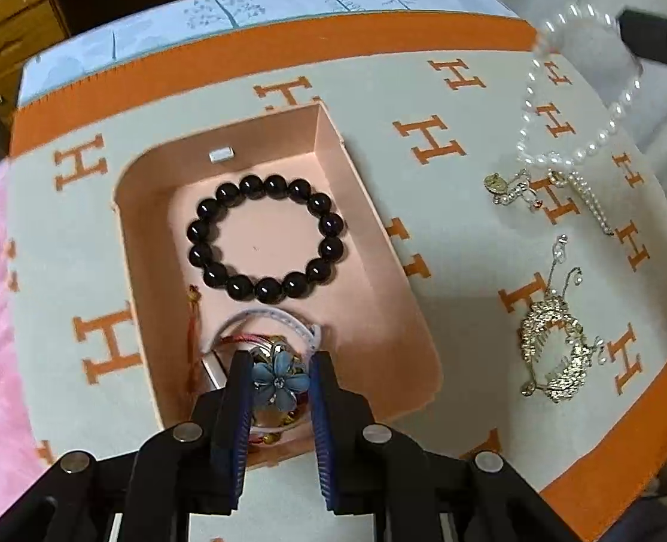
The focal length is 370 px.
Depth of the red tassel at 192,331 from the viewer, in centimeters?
19.3
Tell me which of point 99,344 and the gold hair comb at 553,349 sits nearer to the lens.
point 99,344
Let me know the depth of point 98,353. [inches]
7.1
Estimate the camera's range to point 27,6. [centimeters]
47.8
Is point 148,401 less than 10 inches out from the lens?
Yes
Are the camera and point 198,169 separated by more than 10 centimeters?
Yes
